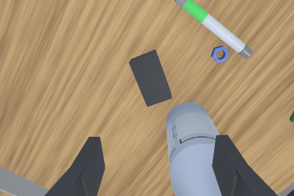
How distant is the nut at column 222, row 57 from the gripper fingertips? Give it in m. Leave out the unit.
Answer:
0.120
